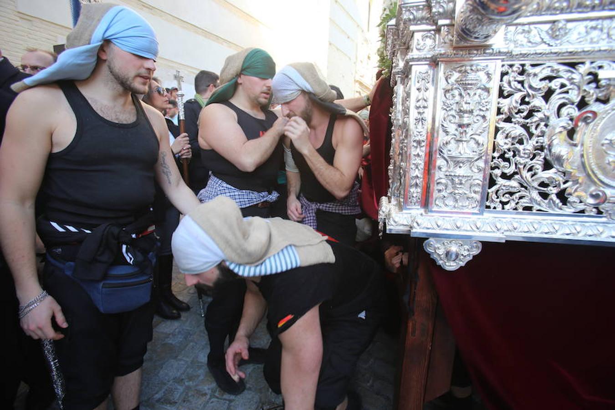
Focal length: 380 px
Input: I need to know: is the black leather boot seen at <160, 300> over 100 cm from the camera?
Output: yes
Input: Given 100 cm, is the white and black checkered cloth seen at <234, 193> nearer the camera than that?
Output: no
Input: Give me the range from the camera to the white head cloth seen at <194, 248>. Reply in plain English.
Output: The white head cloth seen at <194, 248> sits 114 cm from the camera.
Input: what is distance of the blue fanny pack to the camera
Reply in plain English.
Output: Along the camera's viewing axis, the blue fanny pack is 131 cm out.
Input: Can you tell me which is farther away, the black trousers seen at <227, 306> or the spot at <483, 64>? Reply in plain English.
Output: Of the black trousers seen at <227, 306> and the spot at <483, 64>, the camera is farther from the black trousers seen at <227, 306>.
